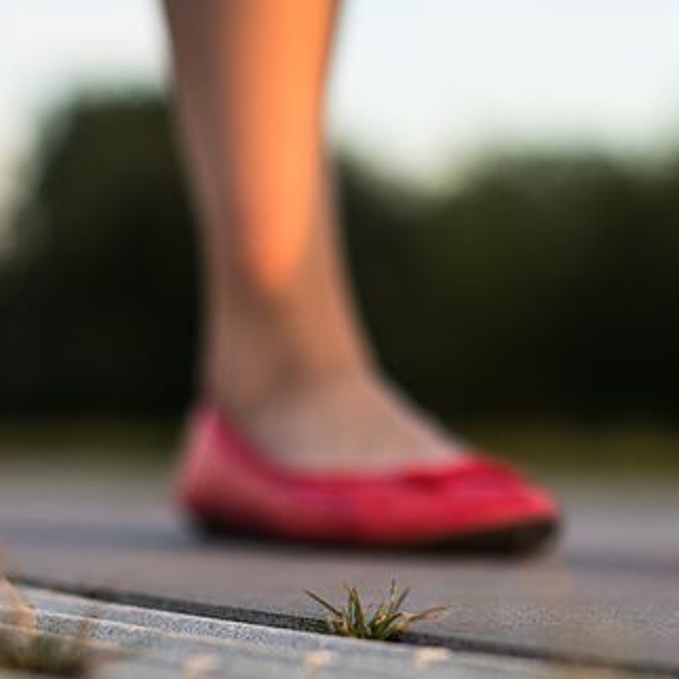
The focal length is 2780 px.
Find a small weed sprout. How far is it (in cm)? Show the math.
Pixel: (376, 618)
Opposite edges: (327, 614), (443, 610)
Apparent size = √((443 - 327)² + (614 - 610)²) = 116 px
True size ≈ 4.3 cm
Distance = focal length · true size / apparent size = 2780 · 4.3 / 116 = 103.1 cm
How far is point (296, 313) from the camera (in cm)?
156.7
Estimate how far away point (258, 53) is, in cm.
151.1
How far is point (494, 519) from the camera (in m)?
1.435
